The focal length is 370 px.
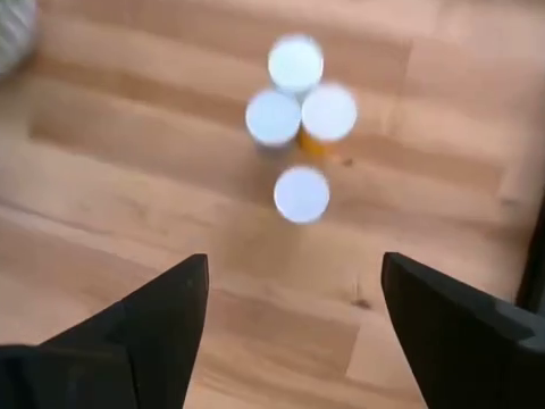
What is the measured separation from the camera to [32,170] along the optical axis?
241 millimetres

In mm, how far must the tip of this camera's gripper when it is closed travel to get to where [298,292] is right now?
134

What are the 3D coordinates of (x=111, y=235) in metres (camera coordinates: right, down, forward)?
(-0.106, 0.021, 0.240)

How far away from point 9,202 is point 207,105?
14.9 cm

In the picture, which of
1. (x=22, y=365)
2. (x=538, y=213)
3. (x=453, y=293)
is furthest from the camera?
(x=538, y=213)

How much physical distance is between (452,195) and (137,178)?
8.04 inches

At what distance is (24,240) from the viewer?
0.240 m

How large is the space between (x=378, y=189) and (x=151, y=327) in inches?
7.75

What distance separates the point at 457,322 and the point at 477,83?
216 mm

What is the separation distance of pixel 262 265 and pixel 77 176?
13.6 centimetres

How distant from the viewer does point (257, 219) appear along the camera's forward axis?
0.239m

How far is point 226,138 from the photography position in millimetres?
239

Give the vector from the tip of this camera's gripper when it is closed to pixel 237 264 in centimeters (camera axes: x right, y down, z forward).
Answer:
(-3.1, 2.0, 12.9)

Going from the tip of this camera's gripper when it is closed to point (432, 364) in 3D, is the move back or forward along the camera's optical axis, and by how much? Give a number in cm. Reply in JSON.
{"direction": "back", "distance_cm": 2.8}

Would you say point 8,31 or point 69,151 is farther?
point 69,151

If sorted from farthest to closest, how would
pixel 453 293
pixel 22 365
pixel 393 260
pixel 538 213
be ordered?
pixel 538 213, pixel 393 260, pixel 453 293, pixel 22 365

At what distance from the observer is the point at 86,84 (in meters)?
0.241

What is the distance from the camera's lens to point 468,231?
23.5cm

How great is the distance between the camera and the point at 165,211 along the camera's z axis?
23.9 centimetres

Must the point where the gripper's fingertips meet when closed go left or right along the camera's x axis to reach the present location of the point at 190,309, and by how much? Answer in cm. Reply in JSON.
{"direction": "left", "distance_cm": 2.8}

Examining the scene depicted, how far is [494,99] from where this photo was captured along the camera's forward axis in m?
0.236

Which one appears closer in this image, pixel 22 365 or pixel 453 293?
pixel 22 365

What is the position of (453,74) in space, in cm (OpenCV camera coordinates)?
(11.7, -8.4, 23.8)

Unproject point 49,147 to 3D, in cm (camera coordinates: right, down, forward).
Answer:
(-15.0, -3.8, 24.1)

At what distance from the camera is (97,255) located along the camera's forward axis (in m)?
0.240

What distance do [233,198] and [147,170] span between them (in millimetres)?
60
